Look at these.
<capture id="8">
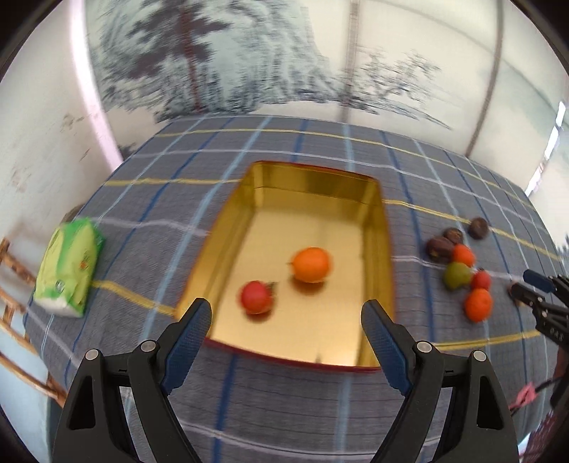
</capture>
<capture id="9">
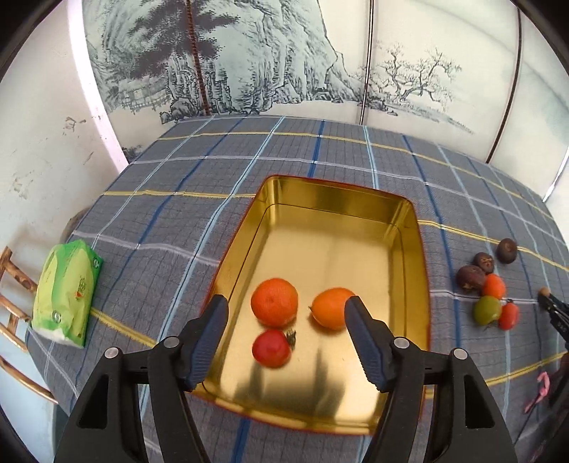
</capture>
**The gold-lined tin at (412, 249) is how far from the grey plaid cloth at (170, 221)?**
Roughly 0.305 m in a straight line.

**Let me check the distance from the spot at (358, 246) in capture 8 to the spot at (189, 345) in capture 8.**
That's roughly 0.225 m.

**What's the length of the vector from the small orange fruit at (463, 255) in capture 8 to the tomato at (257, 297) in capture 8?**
Best guess: 0.259 m.

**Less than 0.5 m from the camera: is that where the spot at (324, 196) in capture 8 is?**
Yes.

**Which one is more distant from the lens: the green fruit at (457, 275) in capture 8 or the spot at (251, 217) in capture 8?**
My answer is the spot at (251, 217) in capture 8.

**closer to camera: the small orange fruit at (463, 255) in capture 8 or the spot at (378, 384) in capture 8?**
The spot at (378, 384) in capture 8 is closer to the camera.

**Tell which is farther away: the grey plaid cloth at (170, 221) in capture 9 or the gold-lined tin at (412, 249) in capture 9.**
The grey plaid cloth, it's more distant.

